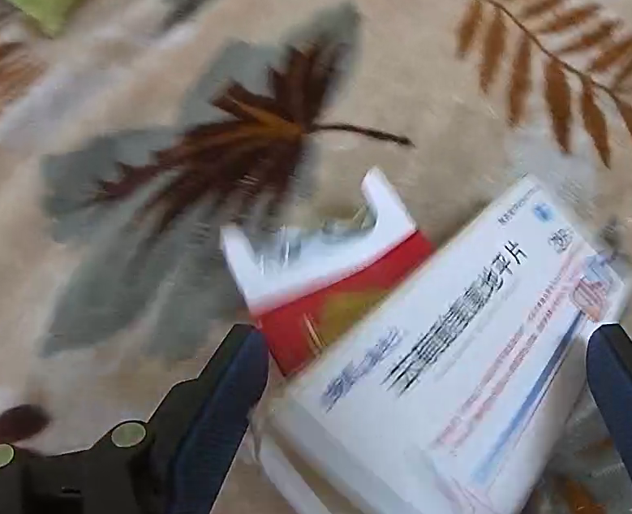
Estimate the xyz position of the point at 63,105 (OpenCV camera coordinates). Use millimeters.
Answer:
(-123, -65, 207)

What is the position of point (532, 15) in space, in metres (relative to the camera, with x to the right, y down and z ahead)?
(0.106, -0.121, 0.212)

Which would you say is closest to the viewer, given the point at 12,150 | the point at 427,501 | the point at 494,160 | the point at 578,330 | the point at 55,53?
the point at 427,501

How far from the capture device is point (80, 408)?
0.479 feet

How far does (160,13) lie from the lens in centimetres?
23.5

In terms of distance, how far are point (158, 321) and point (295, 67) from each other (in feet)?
0.396

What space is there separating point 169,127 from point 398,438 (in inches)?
6.08

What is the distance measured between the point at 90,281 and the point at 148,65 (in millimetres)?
109

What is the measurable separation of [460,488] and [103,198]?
0.159 meters

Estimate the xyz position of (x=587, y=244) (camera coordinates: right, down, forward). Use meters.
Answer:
(0.077, -0.002, 0.127)

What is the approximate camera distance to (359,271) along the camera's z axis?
0.460ft

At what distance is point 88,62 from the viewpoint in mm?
221

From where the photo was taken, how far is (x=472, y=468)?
0.096 metres

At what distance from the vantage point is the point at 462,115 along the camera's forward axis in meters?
0.187

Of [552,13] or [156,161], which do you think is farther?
[552,13]

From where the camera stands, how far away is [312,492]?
9.9 cm

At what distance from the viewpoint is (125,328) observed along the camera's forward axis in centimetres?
15.8

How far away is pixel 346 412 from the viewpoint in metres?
0.099

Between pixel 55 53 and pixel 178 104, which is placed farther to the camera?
pixel 55 53

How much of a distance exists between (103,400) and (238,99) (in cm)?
12.8

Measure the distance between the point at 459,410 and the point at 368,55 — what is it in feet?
0.531

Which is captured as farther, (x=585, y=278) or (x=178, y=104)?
(x=178, y=104)

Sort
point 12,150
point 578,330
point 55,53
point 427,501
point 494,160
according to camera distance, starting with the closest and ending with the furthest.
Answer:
point 427,501 → point 578,330 → point 494,160 → point 12,150 → point 55,53
